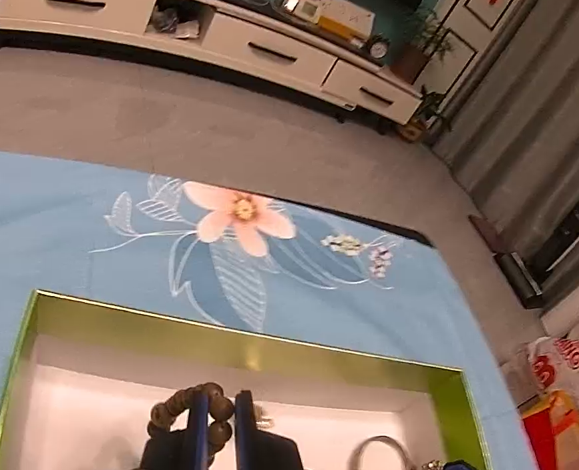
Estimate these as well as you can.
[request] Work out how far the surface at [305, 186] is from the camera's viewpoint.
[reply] ~1.45 meters.
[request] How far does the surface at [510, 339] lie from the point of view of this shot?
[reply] ~1.50 meters.
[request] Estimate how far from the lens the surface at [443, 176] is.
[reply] ~2.41 meters.
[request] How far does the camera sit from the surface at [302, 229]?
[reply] ~0.41 meters.
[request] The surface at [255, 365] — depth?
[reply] ~0.21 meters.
